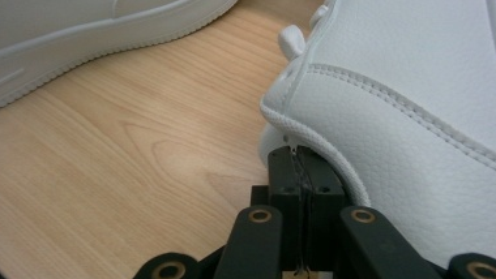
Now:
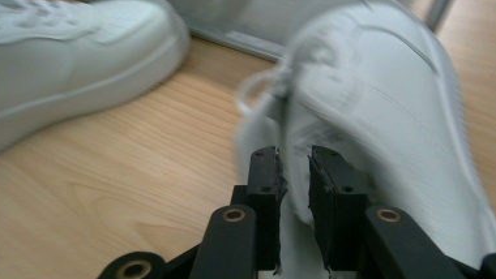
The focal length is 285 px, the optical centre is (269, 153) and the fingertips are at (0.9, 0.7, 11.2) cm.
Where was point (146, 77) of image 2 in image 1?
[204, 8]
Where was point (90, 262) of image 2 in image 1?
[155, 212]
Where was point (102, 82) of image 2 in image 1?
[159, 9]
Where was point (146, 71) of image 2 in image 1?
out of view
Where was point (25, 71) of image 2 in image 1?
out of view
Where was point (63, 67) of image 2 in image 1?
out of view
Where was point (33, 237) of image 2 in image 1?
[87, 180]
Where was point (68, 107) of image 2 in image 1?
[118, 37]
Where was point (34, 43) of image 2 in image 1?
out of view
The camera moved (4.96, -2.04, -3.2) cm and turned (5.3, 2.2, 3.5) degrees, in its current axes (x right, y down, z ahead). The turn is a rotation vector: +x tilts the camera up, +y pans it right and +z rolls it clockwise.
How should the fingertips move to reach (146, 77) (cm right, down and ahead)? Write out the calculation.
Same point in image 1: (204, 8)
Lens distortion: small
Without the rotation = (204, 8) rotated by (-5.3, -2.2, -3.5) degrees = (188, 43)
Shift in x = 188 - 146 = 42 px
Pixels from centre = 188 - 269 = -81 px
Depth = (focal length * move right - pixels from centre * move ahead) / shift = (285 * 4.96 - (-81) * (-3.2)) / 42 = (1413.6 - 259.2) / 42 = 1154.4 / 42 = 27.5 cm
Right of the camera = (x - centre x) * depth / focal length = (146 - 269) * 27.5 / 285 = -11.9 cm
Down from the camera = (y - centre y) * depth / focal length = (77 - 153) * 27.5 / 285 = -7.3 cm
Offset = (right, down, depth) - fingertips = (-11.9, -7.3, 27.5) - (0.9, 0.7, 11.2) = (-12.8, -8.0, 16.3) cm
Between the fingers? no
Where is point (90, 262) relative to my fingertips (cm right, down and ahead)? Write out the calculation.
Same point in image 1: (155, 212)
Lens distortion: small
Without the rotation = (155, 212) rotated by (-5.3, -2.2, -3.5) degrees = (144, 249)
Shift in x = 144 - 90 = 54 px
Pixels from centre = 144 - 269 = -125 px
Depth = (focal length * move right - pixels from centre * move ahead) / shift = (285 * 4.96 - (-125) * (-3.2)) / 54 = (1413.6 - 400) / 54 = 1013.6 / 54 = 18.8 cm
Right of the camera ~ -12.0 cm
Down from the camera ~ 7.3 cm
Offset = (right, down, depth) - fingertips = (-12.0, 7.3, 18.8) - (0.9, 0.7, 11.2) = (-12.9, 6.6, 7.6) cm
Between the fingers? no
